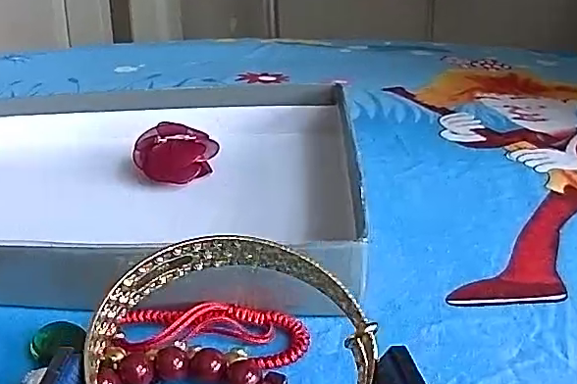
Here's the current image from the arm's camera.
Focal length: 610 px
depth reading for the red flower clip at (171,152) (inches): 12
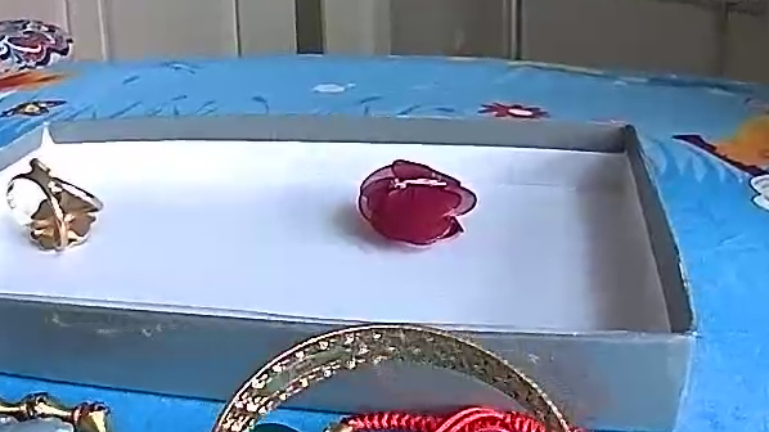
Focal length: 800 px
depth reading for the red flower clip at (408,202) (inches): 11
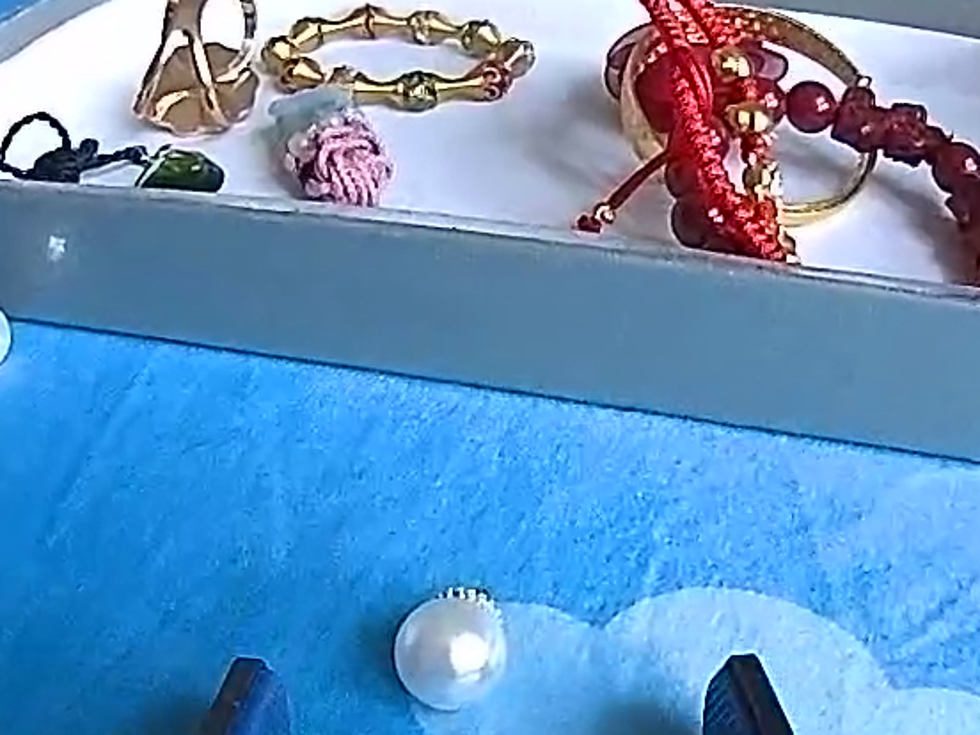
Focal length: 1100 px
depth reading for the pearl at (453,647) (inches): 5
